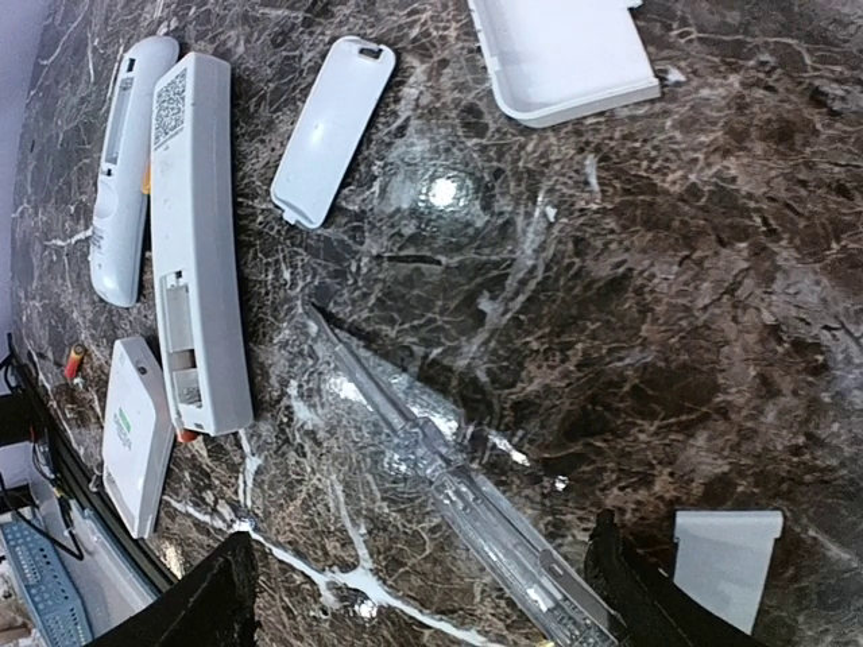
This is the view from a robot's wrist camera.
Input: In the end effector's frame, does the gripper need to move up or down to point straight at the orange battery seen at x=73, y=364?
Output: Go down.
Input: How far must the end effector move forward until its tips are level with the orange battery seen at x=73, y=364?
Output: About 7.0 in.
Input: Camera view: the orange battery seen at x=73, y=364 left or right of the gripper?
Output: Pretty sure it's left.
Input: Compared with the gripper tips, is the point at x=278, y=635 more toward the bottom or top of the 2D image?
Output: The point at x=278, y=635 is closer to the bottom edge than the gripper tips.
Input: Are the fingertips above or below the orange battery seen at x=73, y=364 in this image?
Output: In the image, the fingertips are below the orange battery seen at x=73, y=364.
